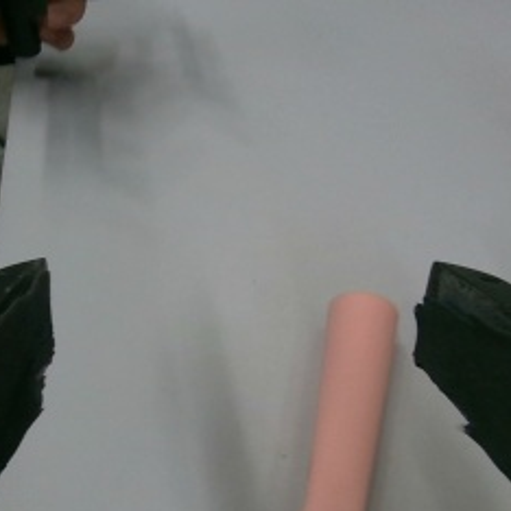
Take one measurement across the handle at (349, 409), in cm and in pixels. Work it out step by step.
Physical span ≈ 2.4 cm
Edge pixels: (319, 406), (382, 414)
Span in the image = √((382 - 319)² + (414 - 406)²) = 64 px
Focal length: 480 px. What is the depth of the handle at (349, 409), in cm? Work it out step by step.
Distance = focal length × physical span / span in the image = 480 × 2.4 / 64 = 18.0 cm
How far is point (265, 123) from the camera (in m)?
0.332
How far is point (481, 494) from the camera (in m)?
0.182
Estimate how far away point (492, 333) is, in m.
0.075
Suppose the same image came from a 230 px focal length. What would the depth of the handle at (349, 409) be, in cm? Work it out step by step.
Distance = focal length × physical span / span in the image = 230 × 2.4 / 64 = 8.6 cm
